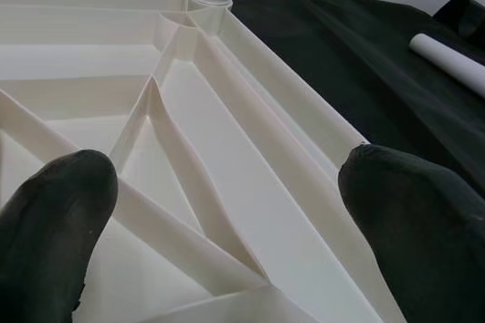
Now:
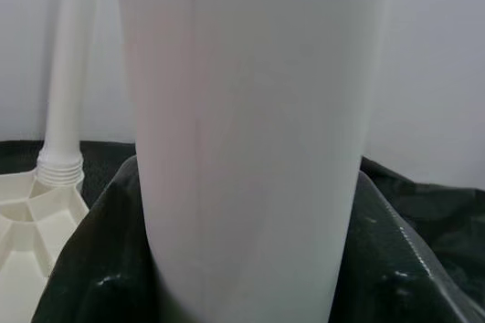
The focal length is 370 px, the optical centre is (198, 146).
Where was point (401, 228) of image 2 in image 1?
on the gripper
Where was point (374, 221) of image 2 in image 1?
on the gripper
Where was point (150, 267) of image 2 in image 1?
out of view
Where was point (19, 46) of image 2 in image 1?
out of view
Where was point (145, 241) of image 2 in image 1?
out of view
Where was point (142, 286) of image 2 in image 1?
out of view
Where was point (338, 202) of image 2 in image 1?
out of view
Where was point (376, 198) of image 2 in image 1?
on the gripper
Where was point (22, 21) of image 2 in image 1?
out of view
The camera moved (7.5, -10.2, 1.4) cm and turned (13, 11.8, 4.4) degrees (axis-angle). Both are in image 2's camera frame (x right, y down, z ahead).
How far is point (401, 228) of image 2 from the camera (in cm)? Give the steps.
In image 1: it moves with the camera, so can't triangulate
Depth ≈ 5.9 cm
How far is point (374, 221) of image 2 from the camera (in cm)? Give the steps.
In image 1: it moves with the camera, so can't triangulate
Depth ≈ 6.0 cm
